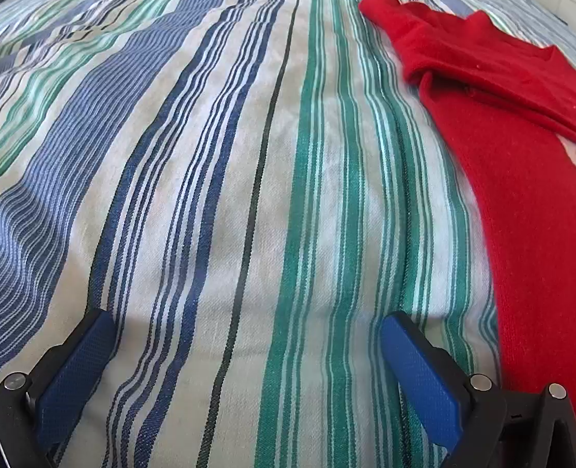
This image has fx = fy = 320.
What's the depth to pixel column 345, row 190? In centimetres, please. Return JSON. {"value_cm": 12.1}
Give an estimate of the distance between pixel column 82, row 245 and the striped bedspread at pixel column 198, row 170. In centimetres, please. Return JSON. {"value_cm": 5.5}
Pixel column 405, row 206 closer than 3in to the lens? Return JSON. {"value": false}
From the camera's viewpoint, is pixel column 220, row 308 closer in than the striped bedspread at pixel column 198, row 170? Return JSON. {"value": true}
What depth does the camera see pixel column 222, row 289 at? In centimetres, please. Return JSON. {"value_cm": 9.8}
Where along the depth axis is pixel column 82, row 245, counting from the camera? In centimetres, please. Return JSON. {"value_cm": 10.1}
